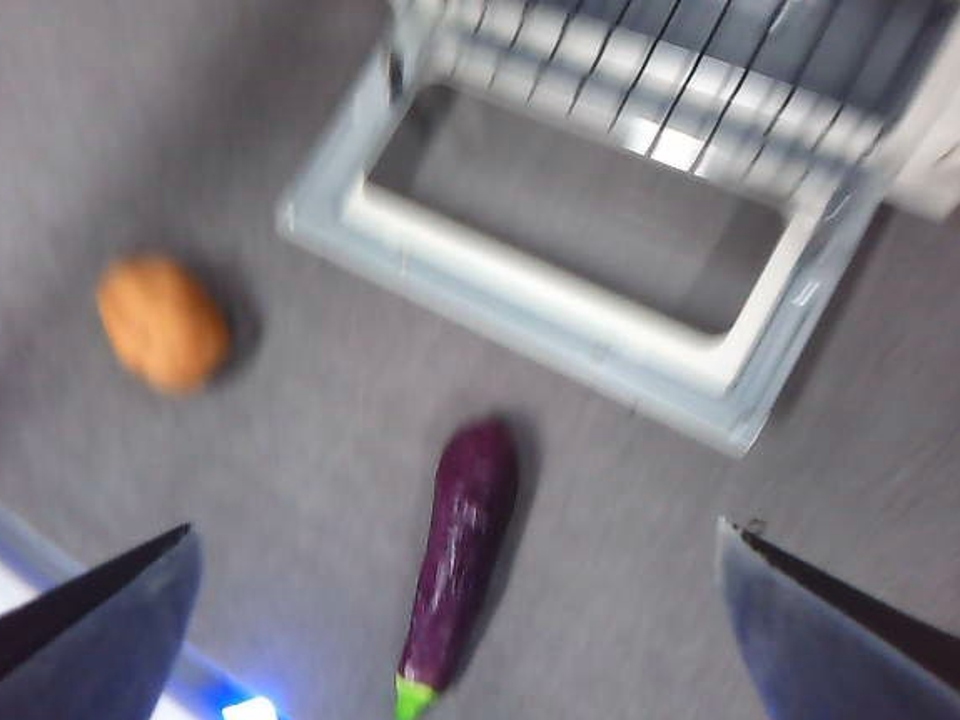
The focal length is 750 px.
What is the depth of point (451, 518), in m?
0.398
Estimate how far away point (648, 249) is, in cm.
43.6
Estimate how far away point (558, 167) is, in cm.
45.7
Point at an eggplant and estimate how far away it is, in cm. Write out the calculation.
Pixel: (456, 567)
Opposite edges: (433, 700), (490, 418)
Size in pixels = sqrt((490 - 433)^2 + (700 - 418)^2) = 288 px
Actual size: about 15.3 cm
Distance from the camera = focal length * actual size / size in pixels = 750 * 15.3 / 288 = 39.8 cm
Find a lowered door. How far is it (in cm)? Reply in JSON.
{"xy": [590, 251], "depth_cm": 44.3}
